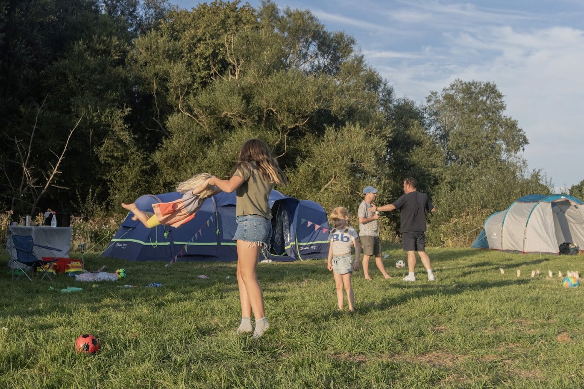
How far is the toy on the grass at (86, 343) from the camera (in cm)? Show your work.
Opposite edges: (75, 343), (99, 343)
Real span ~ 16.7 cm
Span in the image = 99 - 75 = 24 px
Focal length ~ 500 px
Distance from the camera = focal length * real span / span in the image = 500 * 16.7 / 24 = 347.9 cm
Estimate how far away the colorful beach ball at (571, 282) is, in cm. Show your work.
Opposite edges: (562, 282), (579, 282)
Real span ~ 26.2 cm
Span in the image = 579 - 562 = 17 px
Distance from the camera = focal length * real span / span in the image = 500 * 26.2 / 17 = 770.6 cm
